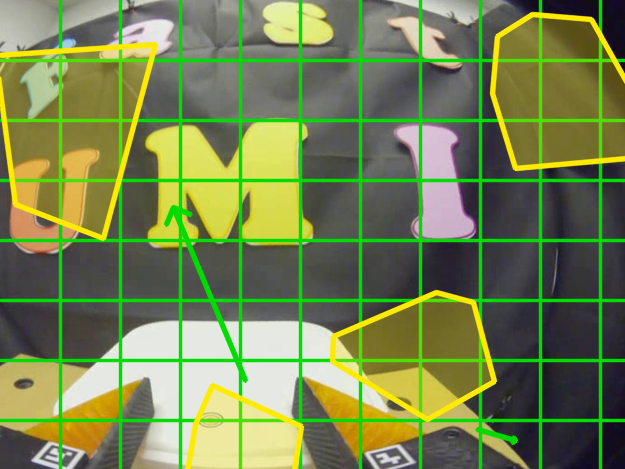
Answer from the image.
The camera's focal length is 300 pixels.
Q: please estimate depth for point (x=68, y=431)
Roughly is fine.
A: 5 centimetres
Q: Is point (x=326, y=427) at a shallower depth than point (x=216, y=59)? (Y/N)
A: Y
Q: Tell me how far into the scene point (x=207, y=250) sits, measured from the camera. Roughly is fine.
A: 56 centimetres
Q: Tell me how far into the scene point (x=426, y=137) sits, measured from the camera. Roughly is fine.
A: 61 centimetres
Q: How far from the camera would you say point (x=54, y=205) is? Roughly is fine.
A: 49 centimetres
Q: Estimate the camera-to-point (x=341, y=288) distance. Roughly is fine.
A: 59 centimetres
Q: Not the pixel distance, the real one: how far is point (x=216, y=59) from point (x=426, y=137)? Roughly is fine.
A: 55 centimetres
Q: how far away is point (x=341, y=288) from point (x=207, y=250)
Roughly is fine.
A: 29 centimetres
